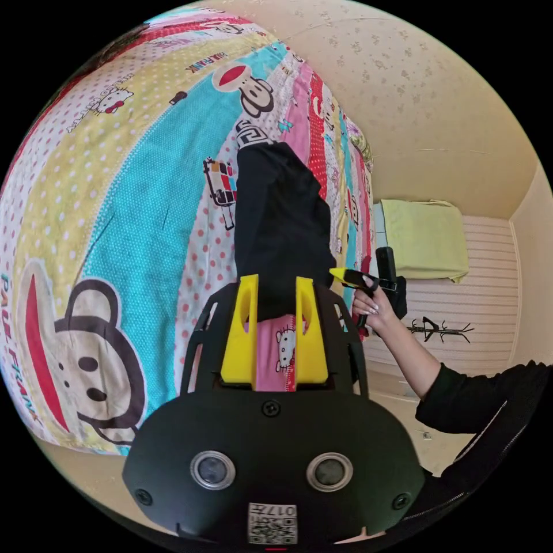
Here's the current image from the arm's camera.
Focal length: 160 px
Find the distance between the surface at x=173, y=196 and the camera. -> 5.8 inches
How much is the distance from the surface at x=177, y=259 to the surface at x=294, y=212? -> 8.4 inches
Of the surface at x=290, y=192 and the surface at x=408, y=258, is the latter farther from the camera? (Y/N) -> Y
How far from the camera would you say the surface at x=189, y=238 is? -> 6.6 inches
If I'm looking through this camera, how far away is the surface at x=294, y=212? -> 11.1 inches
